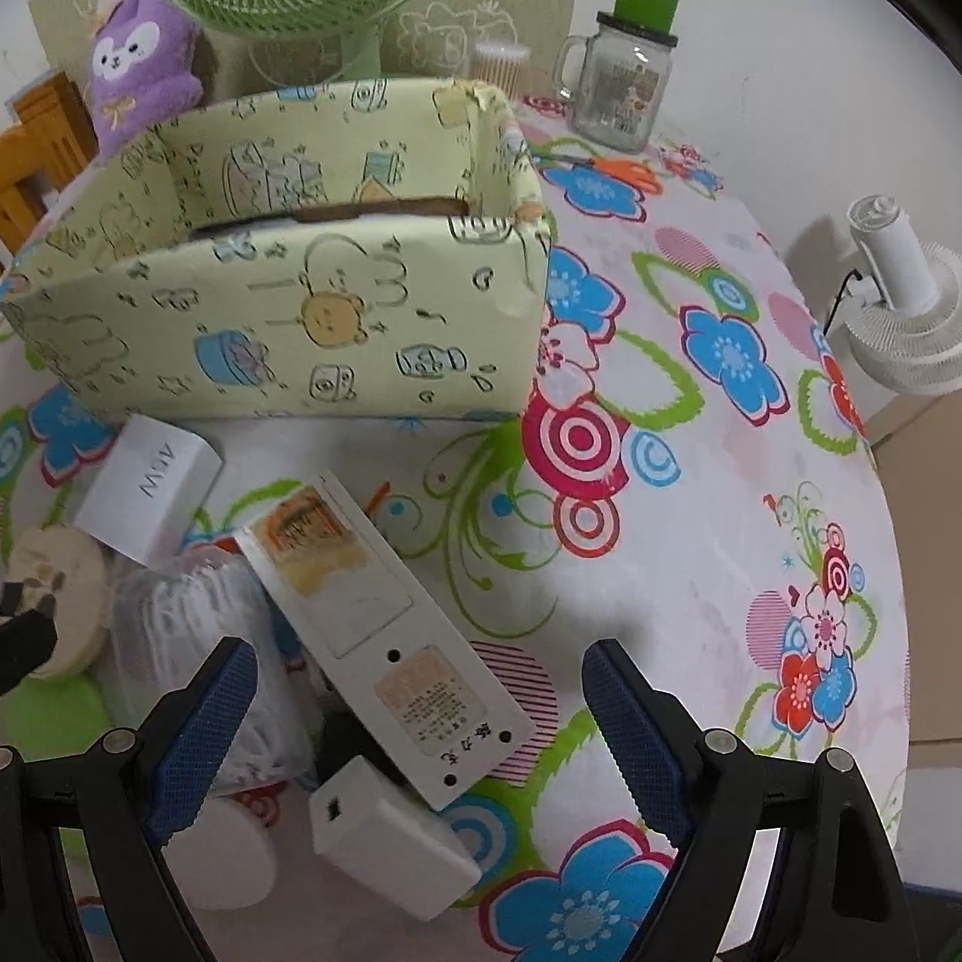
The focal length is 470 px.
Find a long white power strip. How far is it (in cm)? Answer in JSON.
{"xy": [385, 630], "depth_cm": 14.8}
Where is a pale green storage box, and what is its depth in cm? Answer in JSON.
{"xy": [302, 334], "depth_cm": 13.7}
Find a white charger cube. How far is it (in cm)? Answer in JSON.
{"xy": [385, 842], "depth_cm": 10.6}
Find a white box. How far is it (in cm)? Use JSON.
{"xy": [150, 490], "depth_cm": 15.9}
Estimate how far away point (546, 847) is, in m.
0.139
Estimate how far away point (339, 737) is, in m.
0.150
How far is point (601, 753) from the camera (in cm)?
15.1
